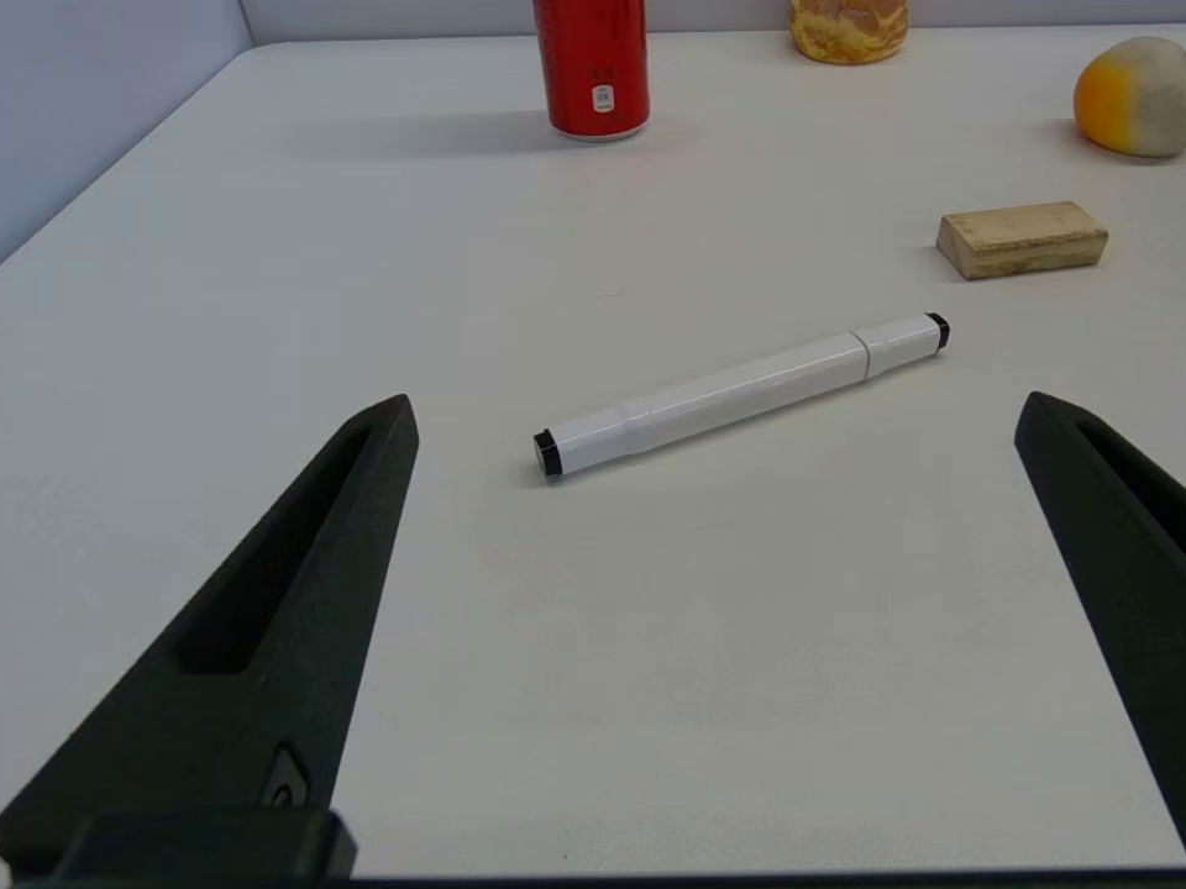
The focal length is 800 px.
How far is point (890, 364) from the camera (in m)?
0.29
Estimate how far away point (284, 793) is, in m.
0.07
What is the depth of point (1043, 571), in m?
0.22
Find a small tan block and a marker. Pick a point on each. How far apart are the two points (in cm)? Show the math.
Small tan block: pixel (1043, 236), depth ~ 32.8 cm
Marker: pixel (845, 359), depth ~ 27.7 cm
Gap across the image ~ 11.0 cm
Depth gap = 32.8 - 27.7 = 5.1 cm
Straight-line distance = sqrt(gap across the image**2 + depth gap**2) = sqrt(11.0**2 + 5.1**2) = 12.1 cm
